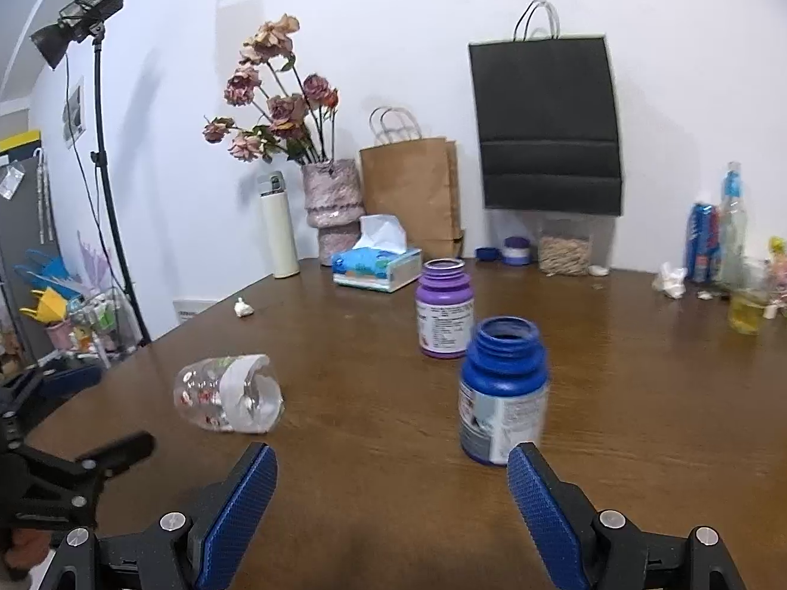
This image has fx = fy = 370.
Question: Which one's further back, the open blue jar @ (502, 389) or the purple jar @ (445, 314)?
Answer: purple jar

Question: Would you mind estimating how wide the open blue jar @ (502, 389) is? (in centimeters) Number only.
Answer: 5.7

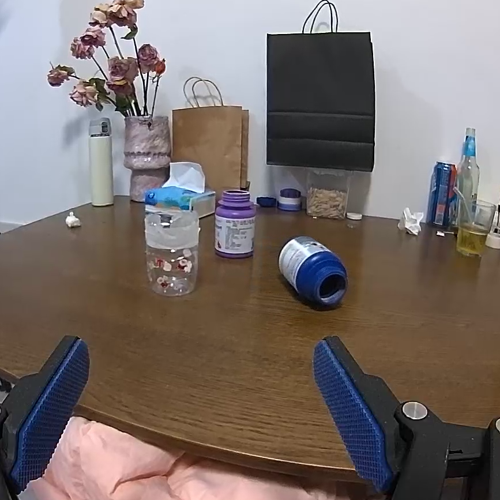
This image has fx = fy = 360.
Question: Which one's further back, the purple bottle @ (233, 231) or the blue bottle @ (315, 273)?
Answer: purple bottle

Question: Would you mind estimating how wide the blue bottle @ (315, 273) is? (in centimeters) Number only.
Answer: 6.4

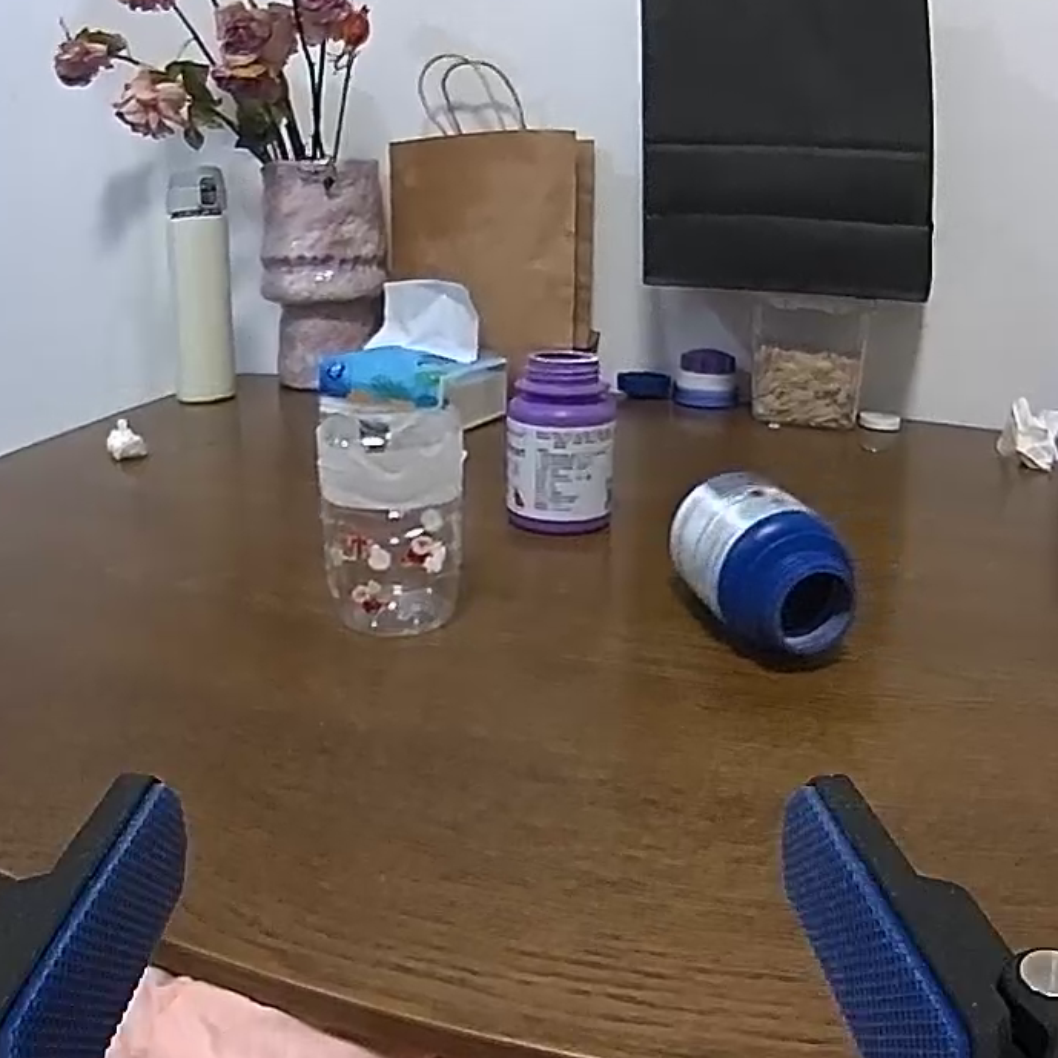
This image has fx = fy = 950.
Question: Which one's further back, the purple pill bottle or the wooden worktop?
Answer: purple pill bottle

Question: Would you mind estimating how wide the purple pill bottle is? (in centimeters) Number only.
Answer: 6.1

